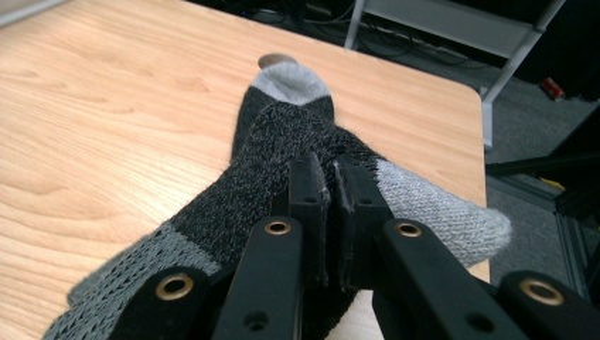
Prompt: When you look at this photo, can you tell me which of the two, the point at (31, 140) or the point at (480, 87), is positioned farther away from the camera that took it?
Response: the point at (480, 87)

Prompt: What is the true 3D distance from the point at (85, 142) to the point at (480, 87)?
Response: about 177.5 cm

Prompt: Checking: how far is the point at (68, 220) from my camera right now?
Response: about 21.9 cm

